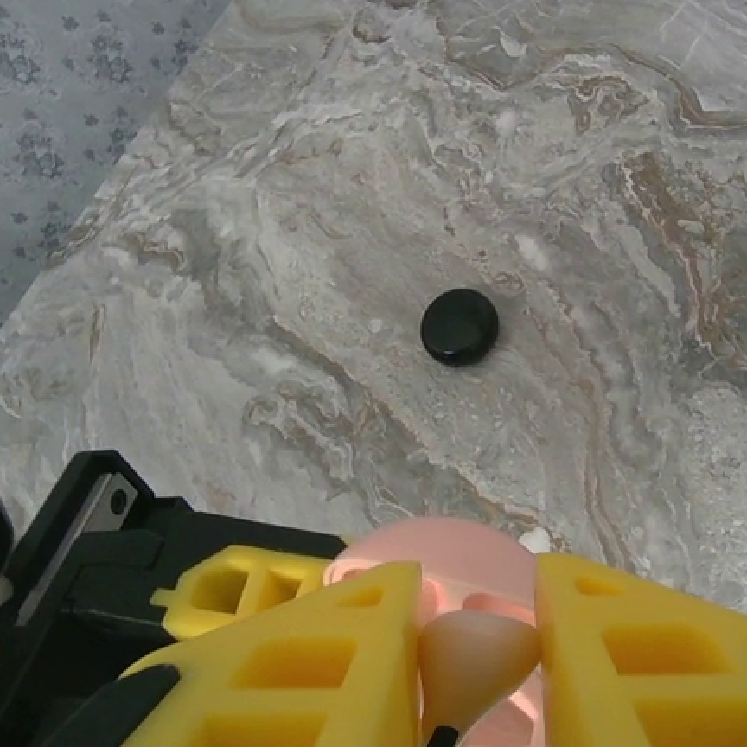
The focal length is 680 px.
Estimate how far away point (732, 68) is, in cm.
42.4
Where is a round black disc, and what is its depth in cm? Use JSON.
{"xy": [460, 327], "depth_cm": 40.4}
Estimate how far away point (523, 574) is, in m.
0.10
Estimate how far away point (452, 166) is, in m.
0.48
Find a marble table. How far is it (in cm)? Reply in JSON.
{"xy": [746, 263], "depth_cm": 37.4}
